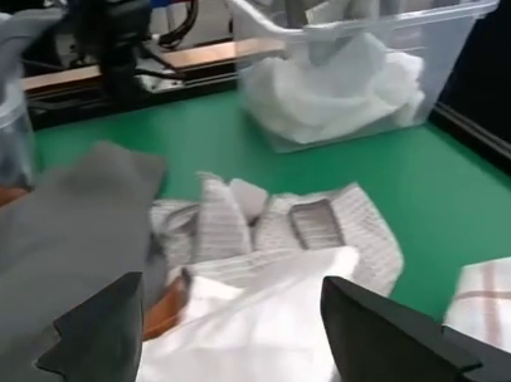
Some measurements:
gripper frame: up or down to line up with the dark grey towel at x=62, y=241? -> Down.
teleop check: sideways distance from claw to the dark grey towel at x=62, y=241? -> 110 mm to the left.
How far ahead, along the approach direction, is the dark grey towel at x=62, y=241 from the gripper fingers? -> About 175 mm.
